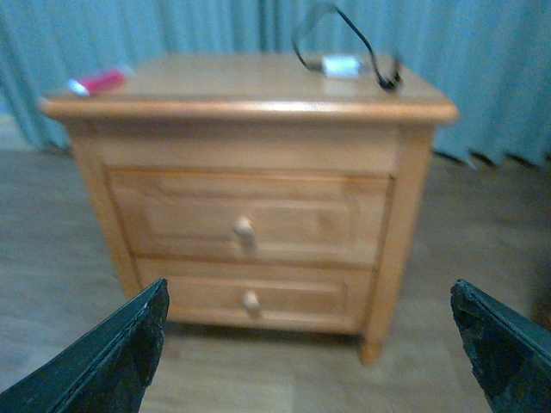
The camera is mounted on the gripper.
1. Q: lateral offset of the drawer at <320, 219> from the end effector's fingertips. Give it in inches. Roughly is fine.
Should be 2 inches right.
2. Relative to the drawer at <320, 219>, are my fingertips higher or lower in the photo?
In the photo, the fingertips appear lower than the drawer at <320, 219>.
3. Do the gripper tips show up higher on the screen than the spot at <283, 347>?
Yes.
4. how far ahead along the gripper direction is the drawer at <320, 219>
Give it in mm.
Roughly 327 millimeters.
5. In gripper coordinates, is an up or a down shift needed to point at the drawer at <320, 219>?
The gripper should go down.
